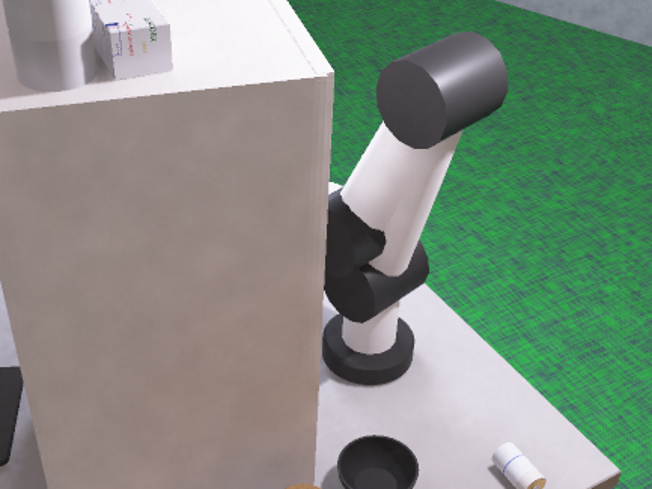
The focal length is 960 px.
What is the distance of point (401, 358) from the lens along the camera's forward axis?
1.24 meters

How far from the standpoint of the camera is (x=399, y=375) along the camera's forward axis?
125.2 cm

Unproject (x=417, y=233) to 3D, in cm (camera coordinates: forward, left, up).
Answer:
(111.9, -10.7, 1.2)

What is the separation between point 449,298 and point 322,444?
4.079 ft

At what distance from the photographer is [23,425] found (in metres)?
1.17

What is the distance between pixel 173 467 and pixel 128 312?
21.9 centimetres

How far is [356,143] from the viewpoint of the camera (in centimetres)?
292.4

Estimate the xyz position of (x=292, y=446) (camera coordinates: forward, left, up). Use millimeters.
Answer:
(1012, 35, -214)

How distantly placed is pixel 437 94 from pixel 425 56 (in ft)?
0.15

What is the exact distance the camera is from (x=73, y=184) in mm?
744

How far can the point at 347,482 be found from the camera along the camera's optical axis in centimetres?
110.2

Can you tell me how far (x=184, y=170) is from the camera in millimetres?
767

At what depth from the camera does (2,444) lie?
3.720ft

